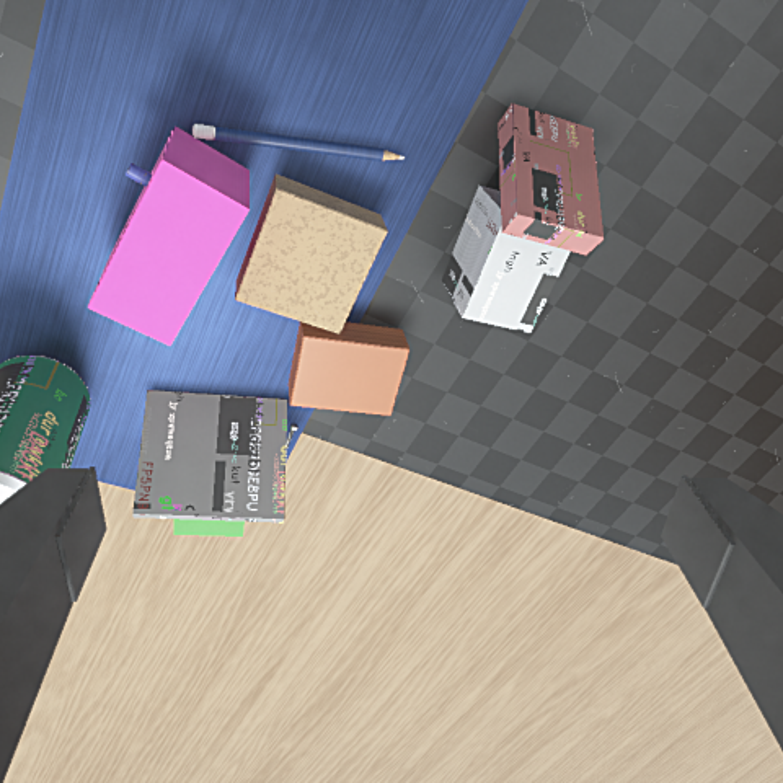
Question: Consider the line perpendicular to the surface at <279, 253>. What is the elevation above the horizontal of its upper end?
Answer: About 90 degrees

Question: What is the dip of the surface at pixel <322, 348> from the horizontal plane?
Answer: About 2 degrees

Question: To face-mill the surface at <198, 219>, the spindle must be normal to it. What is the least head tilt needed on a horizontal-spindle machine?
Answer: About 90 degrees

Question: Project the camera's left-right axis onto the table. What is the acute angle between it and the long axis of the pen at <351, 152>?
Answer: About 11 degrees

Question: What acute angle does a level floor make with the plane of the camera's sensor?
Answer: About 35 degrees

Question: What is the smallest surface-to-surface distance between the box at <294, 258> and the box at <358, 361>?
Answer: About 5 millimeters

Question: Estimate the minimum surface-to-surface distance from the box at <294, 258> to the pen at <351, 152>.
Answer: About 15 millimeters

